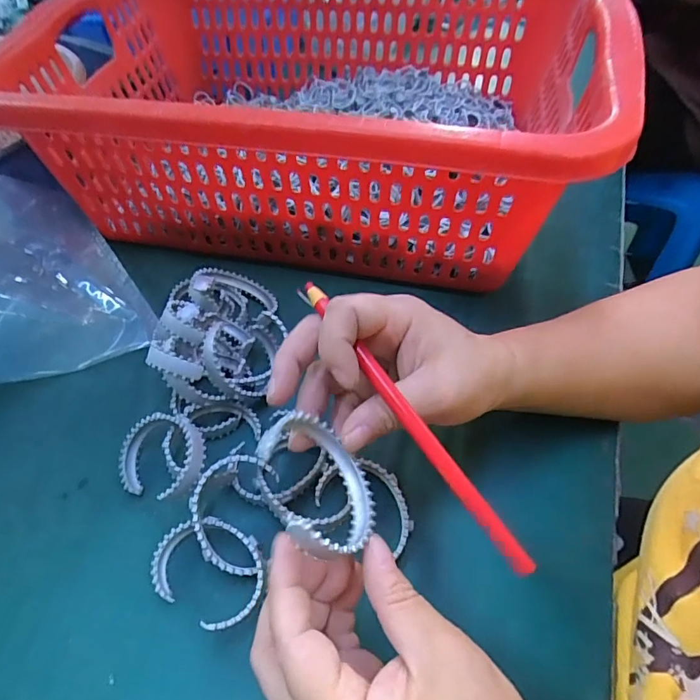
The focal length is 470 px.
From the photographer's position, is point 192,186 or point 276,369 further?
point 192,186

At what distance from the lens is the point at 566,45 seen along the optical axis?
0.401 m

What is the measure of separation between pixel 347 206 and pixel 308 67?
0.945 feet

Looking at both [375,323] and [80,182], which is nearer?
[375,323]

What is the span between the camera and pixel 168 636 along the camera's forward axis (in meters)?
0.248

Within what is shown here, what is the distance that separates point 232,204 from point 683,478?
13.25 inches

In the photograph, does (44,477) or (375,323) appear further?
(44,477)

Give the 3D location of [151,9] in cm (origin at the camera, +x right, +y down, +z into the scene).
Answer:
(-21.5, -36.3, 51.1)

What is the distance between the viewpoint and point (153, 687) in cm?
23.5

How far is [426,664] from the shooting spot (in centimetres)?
16.5

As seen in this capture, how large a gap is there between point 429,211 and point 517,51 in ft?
0.808

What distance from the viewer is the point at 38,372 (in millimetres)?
351

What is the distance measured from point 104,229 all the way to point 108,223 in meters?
0.014

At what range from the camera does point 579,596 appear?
0.858 ft

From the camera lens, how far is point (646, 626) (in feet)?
0.683

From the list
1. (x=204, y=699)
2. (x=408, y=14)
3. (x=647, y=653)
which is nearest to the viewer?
(x=647, y=653)

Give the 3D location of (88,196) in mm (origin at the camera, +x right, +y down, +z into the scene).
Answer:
(-228, -131, 402)

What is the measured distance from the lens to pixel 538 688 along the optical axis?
0.779 ft

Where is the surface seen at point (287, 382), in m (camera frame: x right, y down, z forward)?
(-0.032, 0.017, 0.233)

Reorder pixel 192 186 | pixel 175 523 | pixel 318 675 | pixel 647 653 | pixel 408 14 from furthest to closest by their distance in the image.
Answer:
pixel 408 14, pixel 192 186, pixel 175 523, pixel 647 653, pixel 318 675

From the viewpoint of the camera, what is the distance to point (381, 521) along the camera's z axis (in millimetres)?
295

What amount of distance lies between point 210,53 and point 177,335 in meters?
0.422

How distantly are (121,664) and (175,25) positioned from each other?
23.92 inches
